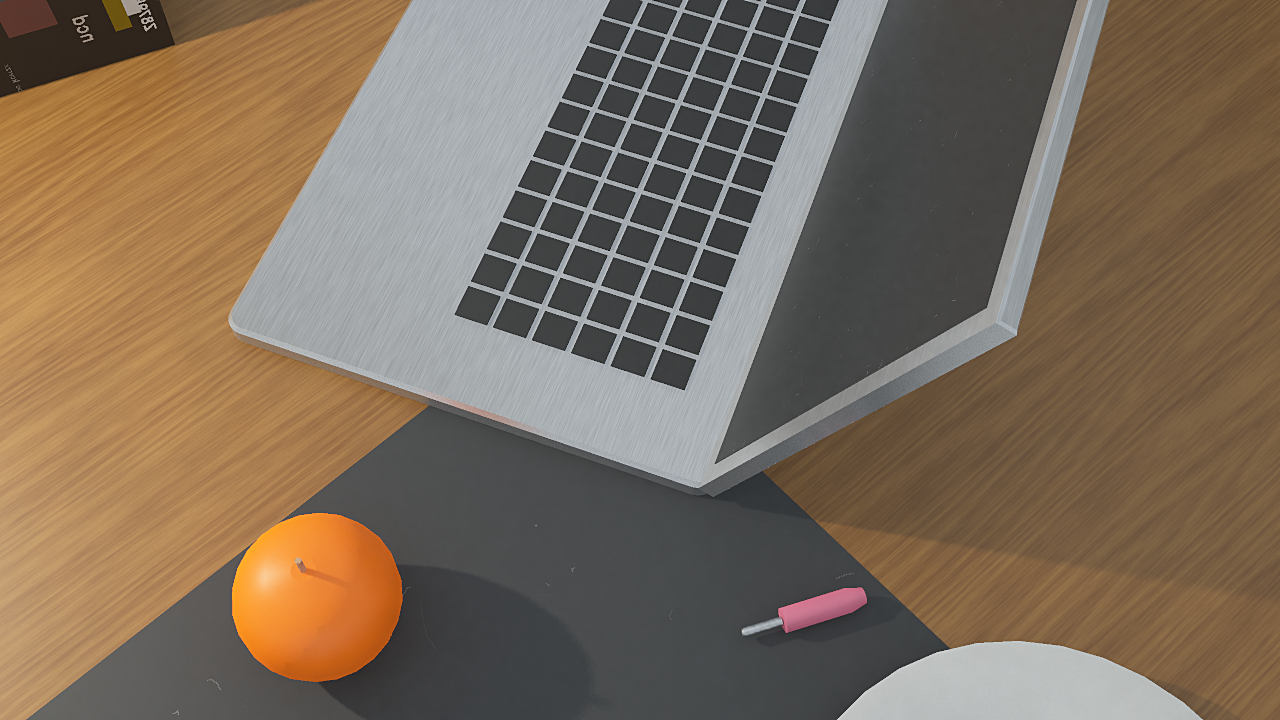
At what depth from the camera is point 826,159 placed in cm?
70.2

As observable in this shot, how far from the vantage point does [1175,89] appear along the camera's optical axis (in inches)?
29.38

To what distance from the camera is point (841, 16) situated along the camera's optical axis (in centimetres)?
75.1

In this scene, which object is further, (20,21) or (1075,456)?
(20,21)

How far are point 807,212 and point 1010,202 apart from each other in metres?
0.216

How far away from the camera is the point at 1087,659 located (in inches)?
23.12

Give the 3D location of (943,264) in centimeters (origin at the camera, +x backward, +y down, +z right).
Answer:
(-50.0, -3.3, 10.4)

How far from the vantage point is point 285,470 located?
0.640 m

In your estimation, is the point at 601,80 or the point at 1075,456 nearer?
the point at 1075,456

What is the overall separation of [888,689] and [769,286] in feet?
0.634

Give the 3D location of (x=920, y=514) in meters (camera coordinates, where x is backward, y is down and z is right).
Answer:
(-0.633, 0.067, 0.122)

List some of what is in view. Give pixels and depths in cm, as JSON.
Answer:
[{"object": "laptop", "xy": [679, 216], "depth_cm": 69.0}]

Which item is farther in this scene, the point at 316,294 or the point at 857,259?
the point at 316,294

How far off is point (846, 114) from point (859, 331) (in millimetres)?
200

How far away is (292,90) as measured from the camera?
74.0cm

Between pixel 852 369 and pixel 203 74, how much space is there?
0.399m

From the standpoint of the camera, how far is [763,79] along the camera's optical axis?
73.0 cm

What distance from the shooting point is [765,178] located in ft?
2.299
